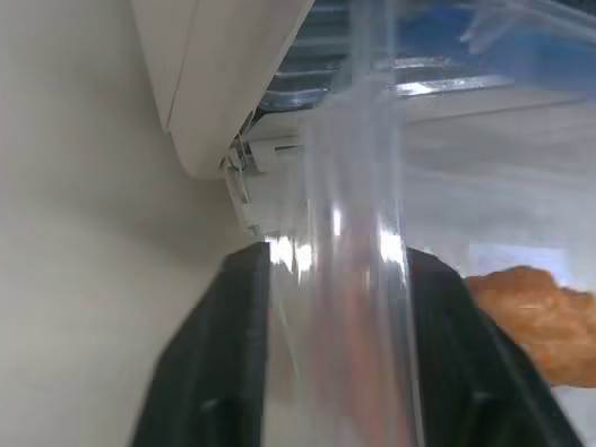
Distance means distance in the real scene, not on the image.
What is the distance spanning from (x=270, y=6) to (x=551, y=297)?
10.5 centimetres

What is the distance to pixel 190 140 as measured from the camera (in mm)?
149

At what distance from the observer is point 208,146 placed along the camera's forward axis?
0.465ft

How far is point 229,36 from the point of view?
3.67 inches

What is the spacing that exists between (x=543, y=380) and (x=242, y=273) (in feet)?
0.16

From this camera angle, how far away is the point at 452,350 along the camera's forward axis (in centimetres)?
6.6

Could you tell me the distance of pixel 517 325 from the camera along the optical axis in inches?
4.68

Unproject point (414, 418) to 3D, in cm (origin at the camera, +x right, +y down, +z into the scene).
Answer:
(2.1, 3.4, 7.9)

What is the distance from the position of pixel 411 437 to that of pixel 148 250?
11.0cm

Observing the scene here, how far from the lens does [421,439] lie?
7.6 cm

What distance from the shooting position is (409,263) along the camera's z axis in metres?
0.09

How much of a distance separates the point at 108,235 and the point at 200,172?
39 mm

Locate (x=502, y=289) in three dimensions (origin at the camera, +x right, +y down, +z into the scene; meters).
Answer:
(0.057, 0.018, 0.123)

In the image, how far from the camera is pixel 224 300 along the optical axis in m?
0.07

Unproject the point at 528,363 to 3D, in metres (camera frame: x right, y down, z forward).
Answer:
(0.034, 0.021, 0.065)

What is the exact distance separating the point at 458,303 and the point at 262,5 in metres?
0.06

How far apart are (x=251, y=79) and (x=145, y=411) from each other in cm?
7.2

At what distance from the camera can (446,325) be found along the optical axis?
69 mm
